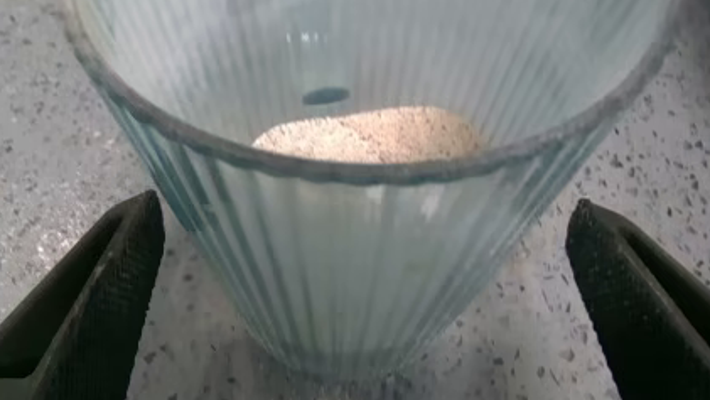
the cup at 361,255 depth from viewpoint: 7.2 centimeters
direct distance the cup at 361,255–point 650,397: 5.8 centimeters
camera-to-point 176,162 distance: 6.4 centimeters
